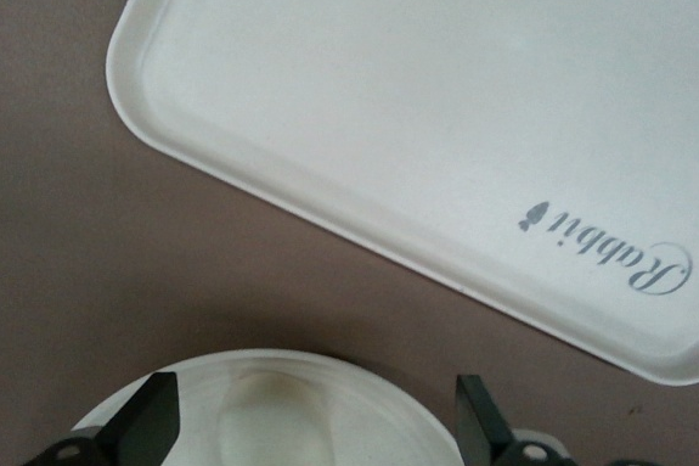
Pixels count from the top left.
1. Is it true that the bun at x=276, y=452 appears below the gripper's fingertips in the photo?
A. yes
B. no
A.
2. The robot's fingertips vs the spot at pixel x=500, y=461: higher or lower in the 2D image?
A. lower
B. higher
B.
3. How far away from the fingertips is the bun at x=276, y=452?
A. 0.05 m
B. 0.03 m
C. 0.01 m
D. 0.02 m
B.
